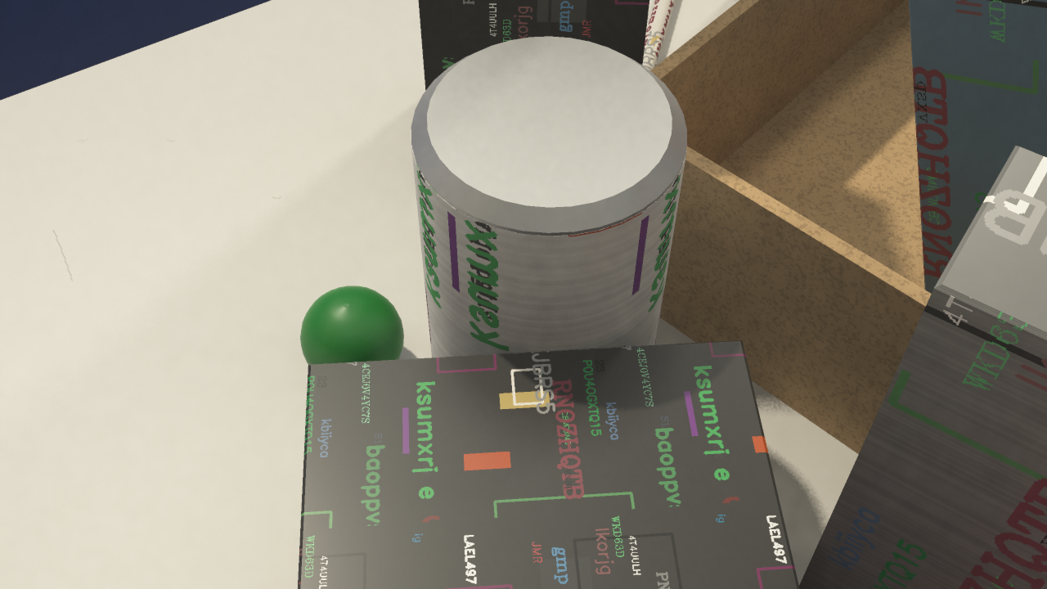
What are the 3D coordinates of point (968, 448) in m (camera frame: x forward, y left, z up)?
(0.215, -0.081, -0.028)

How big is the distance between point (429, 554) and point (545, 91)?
112mm

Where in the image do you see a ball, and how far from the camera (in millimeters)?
(351,327), 353 millimeters

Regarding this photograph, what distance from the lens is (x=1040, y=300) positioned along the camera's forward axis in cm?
19.0

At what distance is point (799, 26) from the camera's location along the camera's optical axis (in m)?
0.419

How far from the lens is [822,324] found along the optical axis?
1.104 feet

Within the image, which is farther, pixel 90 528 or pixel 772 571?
pixel 90 528

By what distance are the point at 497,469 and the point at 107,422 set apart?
155mm

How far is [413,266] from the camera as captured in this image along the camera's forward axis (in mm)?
407

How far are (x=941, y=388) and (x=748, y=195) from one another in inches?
5.00

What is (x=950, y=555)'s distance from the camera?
0.788 ft

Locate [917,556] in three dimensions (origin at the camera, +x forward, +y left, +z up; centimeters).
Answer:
(24.7, -8.3, -5.5)

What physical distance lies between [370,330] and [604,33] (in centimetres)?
11.4

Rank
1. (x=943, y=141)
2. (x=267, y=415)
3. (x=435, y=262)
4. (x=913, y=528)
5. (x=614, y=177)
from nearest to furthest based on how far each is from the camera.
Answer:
(x=913, y=528) → (x=614, y=177) → (x=435, y=262) → (x=943, y=141) → (x=267, y=415)

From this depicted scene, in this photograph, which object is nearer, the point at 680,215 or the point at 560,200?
the point at 560,200

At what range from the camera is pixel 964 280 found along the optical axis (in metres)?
0.193

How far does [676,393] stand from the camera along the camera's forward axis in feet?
0.942

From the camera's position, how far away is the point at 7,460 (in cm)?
35.9
